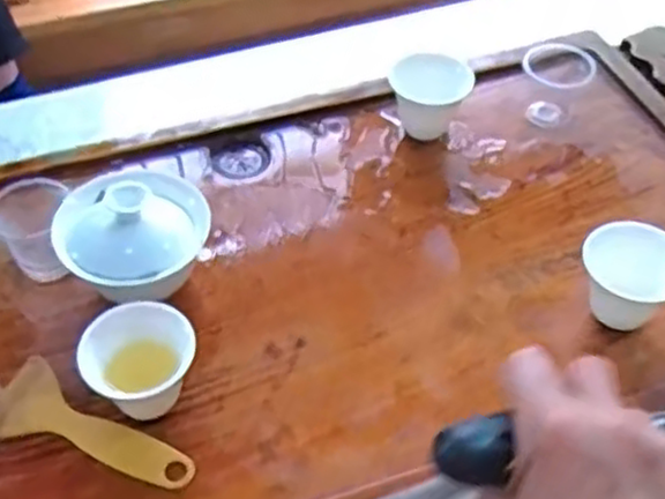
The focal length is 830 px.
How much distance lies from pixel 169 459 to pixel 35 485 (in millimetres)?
69

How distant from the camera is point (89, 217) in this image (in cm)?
47.9

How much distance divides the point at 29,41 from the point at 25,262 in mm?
535

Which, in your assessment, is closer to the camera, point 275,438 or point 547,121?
point 275,438

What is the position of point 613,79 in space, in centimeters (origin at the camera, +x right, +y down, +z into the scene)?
(22.2, -13.5, 66.0)

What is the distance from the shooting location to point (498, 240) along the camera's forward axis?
556 millimetres

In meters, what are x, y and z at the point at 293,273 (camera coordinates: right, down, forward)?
(-0.025, 0.015, 0.529)

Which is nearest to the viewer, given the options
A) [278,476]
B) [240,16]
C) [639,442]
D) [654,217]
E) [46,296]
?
[639,442]

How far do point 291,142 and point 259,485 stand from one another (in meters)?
0.271

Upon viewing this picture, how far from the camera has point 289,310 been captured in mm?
510

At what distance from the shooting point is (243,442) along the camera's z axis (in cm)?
44.8

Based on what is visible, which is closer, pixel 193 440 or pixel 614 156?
pixel 193 440

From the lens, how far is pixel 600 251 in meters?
0.479

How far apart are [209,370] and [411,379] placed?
0.116 meters

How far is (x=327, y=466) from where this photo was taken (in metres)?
0.445

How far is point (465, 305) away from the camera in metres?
0.517

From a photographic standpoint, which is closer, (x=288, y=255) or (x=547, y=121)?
(x=288, y=255)

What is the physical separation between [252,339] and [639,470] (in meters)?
0.234

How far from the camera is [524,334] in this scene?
1.640 ft

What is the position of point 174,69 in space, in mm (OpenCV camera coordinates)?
(-139, -158, 733)

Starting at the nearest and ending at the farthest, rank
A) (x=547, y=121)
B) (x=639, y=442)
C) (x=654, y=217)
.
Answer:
1. (x=639, y=442)
2. (x=654, y=217)
3. (x=547, y=121)

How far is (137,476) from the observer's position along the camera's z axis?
43.2cm

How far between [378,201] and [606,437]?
0.280 meters
